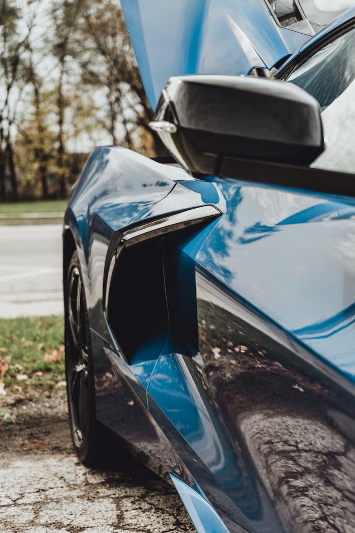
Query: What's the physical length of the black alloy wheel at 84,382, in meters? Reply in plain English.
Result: I'd put the black alloy wheel at 84,382 at 0.55 m.
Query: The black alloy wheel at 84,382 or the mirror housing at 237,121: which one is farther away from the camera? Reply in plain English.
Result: The farther one is the black alloy wheel.
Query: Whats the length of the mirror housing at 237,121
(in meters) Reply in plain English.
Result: About 0.27 m.
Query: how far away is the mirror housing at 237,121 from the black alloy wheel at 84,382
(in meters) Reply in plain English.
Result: I get 1.12 m.
